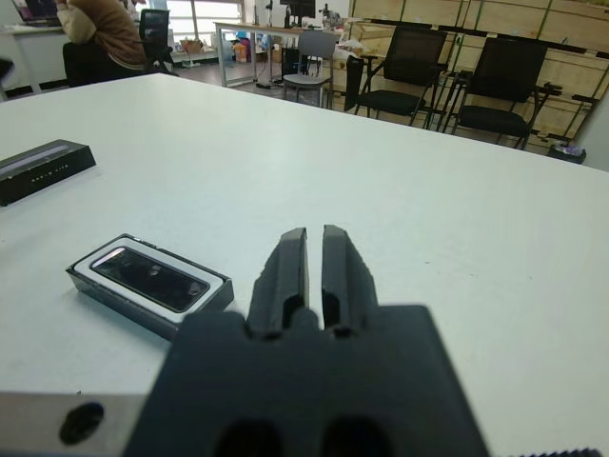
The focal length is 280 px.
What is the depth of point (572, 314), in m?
0.221
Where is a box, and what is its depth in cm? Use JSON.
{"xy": [86, 277], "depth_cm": 19.0}
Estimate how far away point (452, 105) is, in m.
2.243
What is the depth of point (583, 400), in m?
0.166
